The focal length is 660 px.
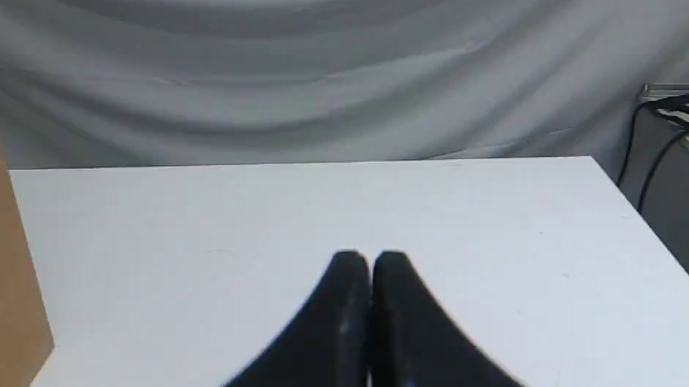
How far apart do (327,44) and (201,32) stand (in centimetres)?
22.2

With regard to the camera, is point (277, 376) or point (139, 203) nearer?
point (277, 376)

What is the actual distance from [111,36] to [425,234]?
2.756 feet

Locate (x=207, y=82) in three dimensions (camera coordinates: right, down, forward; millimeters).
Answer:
(-250, -204, 1212)

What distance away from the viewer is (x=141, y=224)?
1.935 ft

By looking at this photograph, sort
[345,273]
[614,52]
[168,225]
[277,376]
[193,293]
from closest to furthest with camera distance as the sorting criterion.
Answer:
[277,376], [345,273], [193,293], [168,225], [614,52]

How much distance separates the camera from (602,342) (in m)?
0.435

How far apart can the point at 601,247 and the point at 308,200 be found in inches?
10.15

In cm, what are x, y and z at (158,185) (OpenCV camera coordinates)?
(-18.0, -0.8, 65.7)

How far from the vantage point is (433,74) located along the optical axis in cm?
116.5

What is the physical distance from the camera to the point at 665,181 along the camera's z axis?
1097 mm

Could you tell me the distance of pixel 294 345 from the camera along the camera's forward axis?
0.083 metres

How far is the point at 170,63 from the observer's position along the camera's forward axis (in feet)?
3.921

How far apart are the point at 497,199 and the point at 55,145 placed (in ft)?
3.239

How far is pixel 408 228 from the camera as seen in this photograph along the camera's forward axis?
1.865ft

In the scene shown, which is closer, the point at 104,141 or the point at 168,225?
the point at 168,225

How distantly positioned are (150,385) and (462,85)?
889mm

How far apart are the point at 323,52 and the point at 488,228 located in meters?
0.674

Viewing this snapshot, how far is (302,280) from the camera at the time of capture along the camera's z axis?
50.6cm

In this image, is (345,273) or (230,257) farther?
(230,257)

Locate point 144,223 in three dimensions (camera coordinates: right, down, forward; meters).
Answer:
(-0.174, 0.026, 0.590)

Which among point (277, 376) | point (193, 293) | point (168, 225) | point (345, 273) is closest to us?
point (277, 376)

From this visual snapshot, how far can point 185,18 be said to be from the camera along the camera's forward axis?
1.139 m
